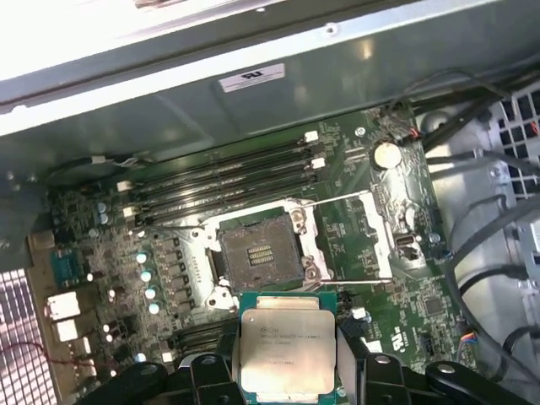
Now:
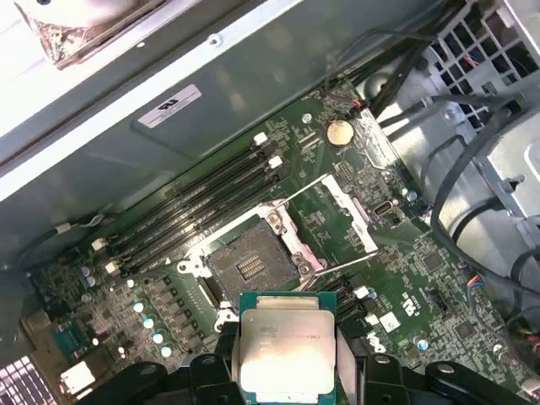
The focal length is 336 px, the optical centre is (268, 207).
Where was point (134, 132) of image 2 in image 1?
[211, 90]
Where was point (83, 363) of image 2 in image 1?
[73, 294]
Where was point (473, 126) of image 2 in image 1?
[514, 191]
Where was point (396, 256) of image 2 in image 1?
[401, 289]
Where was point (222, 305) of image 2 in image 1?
[221, 281]
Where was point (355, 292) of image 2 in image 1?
[353, 311]
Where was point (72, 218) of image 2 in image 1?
[109, 154]
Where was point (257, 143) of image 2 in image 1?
[307, 139]
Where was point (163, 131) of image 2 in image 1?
[233, 98]
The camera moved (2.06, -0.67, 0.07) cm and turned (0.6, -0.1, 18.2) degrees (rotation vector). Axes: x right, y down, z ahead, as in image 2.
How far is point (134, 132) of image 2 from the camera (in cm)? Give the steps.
In image 1: (211, 90)
Lens distortion: small
Without the rotation = (211, 90) rotated by (-0.6, 0.1, -18.2) degrees = (179, 117)
Shift in x = 179 − 134 = 45 px
Pixels from centre = 179 − 268 = -89 px
Depth = (focal length × move right − pixels from centre × move ahead) / shift = (336 × 2.06 − (-89) × 0.07) / 45 = (692.16 − (-6.23)) / 45 = 698.39 / 45 = 15.5 cm
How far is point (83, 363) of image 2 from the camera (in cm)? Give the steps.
In image 1: (73, 294)
Lens distortion: small
Without the rotation = (73, 294) rotated by (-0.6, 0.1, -18.2) degrees = (111, 354)
Shift in x = 111 − 83 = 28 px
Pixels from centre = 111 − 268 = -157 px
Depth = (focal length × move right − pixels from centre × move ahead) / shift = (336 × 2.06 − (-157) × 0.07) / 28 = (692.16 − (-10.99)) / 28 = 703.15 / 28 = 25.1 cm
